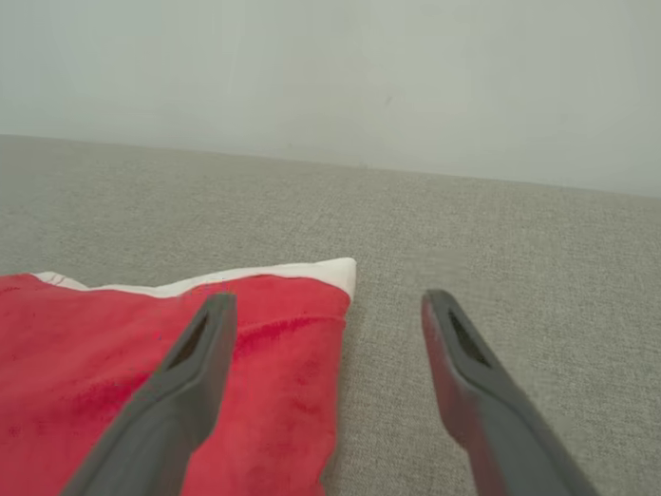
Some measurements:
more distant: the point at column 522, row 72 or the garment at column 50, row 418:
point at column 522, row 72
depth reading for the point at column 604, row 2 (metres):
0.422
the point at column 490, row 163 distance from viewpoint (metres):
0.533
